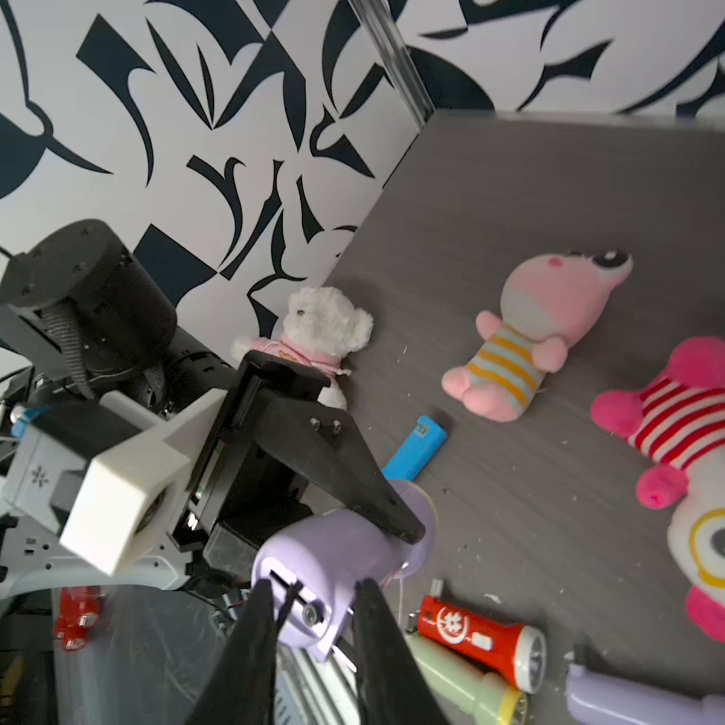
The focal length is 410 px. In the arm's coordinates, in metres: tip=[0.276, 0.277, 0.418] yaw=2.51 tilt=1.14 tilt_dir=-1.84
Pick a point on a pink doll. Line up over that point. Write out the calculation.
Pink doll: pixel (557, 288)
Spot straight below the gripper: (600, 629)
Error right in the picture ≈ 0.058 m (measured parallel to the ground, though from here the point appears left of the landing spot)
Error up in the picture ≈ 0.269 m
Picture right, in the arm's axes = (cos(yaw), sin(yaw)) = (cos(2.51), sin(2.51)) = (-0.807, 0.590)
Picture up, in the arm's axes = (-sin(yaw), cos(yaw)) = (-0.590, -0.807)
Move = error right × picture right + error up × picture up = 0.058 × (-0.807, 0.590) + 0.269 × (-0.590, -0.807) = (-0.206, -0.183) m
Goal = tip + move = (0.276, 0.277) + (-0.206, -0.183) = (0.070, 0.094) m
Distance to move = √((-0.206)² + (-0.183)²) = 0.276 m
Lined up to begin with (within 0.02 m)? 0.276 ≥ 0.02, so no
